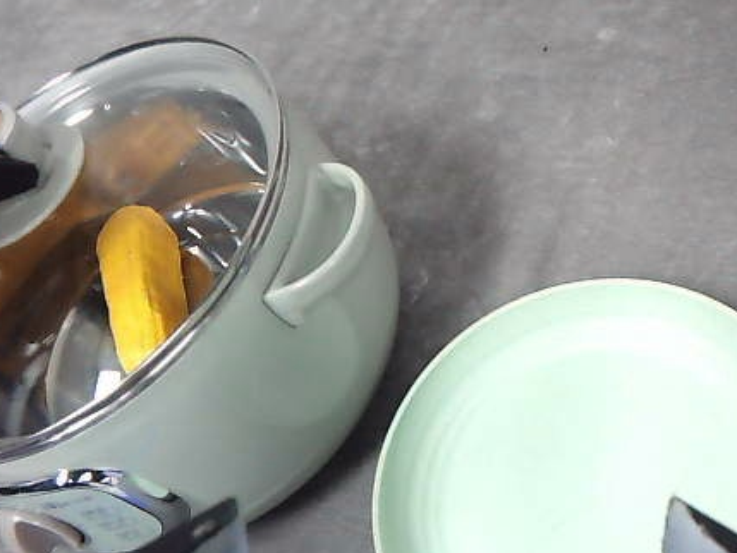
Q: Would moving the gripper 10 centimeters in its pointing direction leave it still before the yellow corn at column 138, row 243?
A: Yes
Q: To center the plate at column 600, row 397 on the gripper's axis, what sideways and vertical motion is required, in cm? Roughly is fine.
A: Right: 7 centimeters, then down: 7 centimeters
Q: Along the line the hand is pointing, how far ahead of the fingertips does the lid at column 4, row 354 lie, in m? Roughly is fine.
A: 0.30 meters
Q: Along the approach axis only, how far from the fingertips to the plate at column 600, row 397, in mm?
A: 226 millimeters
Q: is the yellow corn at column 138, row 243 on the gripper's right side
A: No
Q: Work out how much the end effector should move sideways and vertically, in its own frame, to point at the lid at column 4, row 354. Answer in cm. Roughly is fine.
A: Left: 25 centimeters, then down: 8 centimeters
